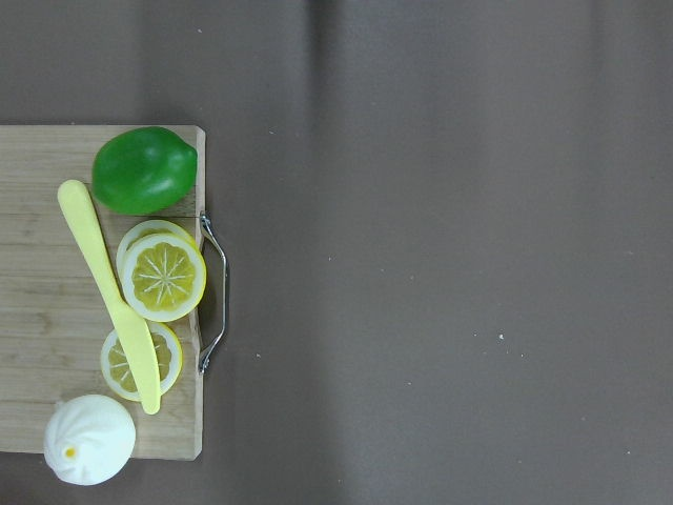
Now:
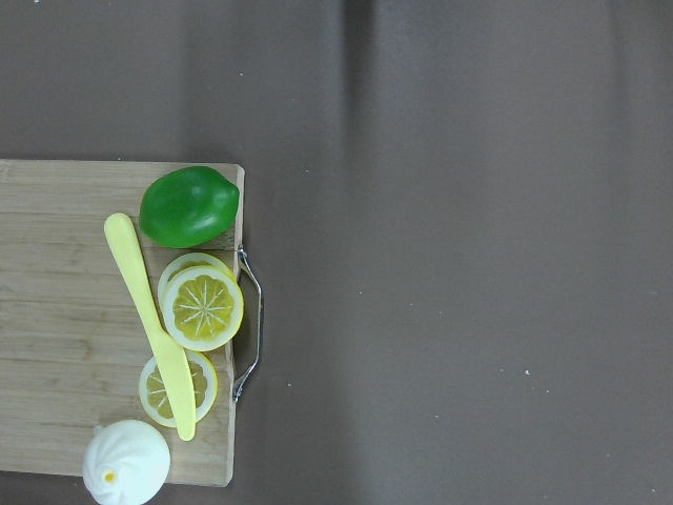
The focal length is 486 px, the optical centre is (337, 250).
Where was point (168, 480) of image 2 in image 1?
[134, 455]
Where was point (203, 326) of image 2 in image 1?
[164, 296]
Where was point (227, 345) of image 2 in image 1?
[191, 315]
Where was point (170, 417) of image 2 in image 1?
[134, 390]
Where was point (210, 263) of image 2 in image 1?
[170, 230]
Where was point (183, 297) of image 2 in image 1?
[142, 266]
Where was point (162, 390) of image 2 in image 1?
[125, 364]
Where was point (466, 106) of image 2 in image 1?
[436, 61]
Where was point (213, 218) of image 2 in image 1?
[169, 181]
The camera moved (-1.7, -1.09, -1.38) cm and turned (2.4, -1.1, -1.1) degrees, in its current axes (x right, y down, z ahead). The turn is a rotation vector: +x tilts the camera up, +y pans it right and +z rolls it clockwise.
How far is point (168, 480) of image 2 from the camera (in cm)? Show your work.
Same point in image 1: (134, 455)
Lens distortion: small
With the camera's turn undone = (134, 455) rotated by (-2.4, 1.1, 1.1) degrees = (137, 474)
Parallax in x = 137 - 168 = -31 px
Pixels from centre = 137 - 337 = -200 px
Depth = (focal length * move right - pixels from centre * move ahead) / parallax = (486 * (-1.7) - (-200) * (-1.38)) / (-31) = (-826.2 - 276) / (-31) = -1102.2 / (-31) = 35.6 cm
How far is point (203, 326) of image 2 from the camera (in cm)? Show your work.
Same point in image 1: (164, 296)
Lens distortion: small
With the camera's turn undone = (164, 296) rotated by (-2.4, 1.1, 1.1) degrees = (173, 313)
Parallax in x = 173 - 203 = -30 px
Pixels from centre = 173 - 337 = -164 px
Depth = (focal length * move right - pixels from centre * move ahead) / parallax = (486 * (-1.7) - (-164) * (-1.38)) / (-30) = (-826.2 - 226.32) / (-30) = -1052.52 / (-30) = 35.1 cm
